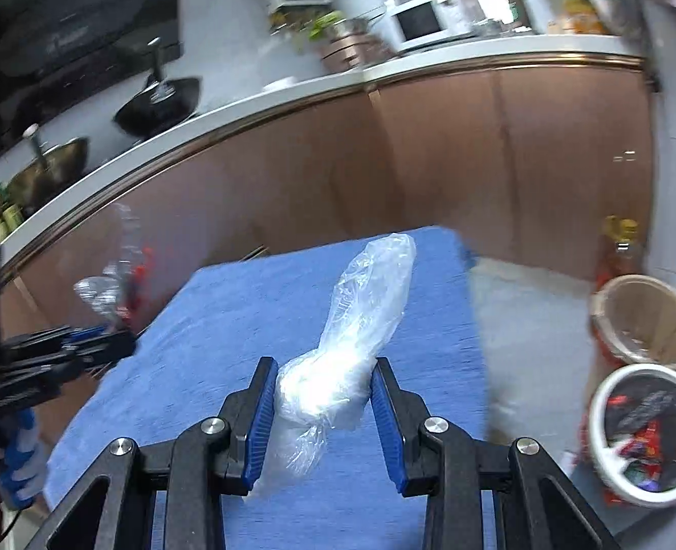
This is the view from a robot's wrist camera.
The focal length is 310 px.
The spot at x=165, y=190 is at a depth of 62.1 cm.
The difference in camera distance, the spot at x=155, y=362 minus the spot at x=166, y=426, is 12.8 cm.
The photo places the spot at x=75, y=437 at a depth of 32.7 cm.
